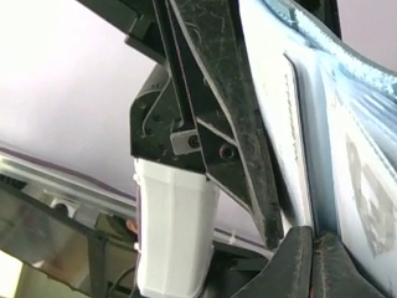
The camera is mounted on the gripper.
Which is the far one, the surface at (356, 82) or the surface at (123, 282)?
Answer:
surface at (123, 282)
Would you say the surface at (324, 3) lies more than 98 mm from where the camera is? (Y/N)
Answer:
Y.
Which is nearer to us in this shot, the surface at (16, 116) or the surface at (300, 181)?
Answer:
surface at (300, 181)
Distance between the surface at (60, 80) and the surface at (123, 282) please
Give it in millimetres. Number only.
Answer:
290
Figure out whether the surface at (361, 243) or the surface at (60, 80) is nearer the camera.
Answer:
surface at (361, 243)
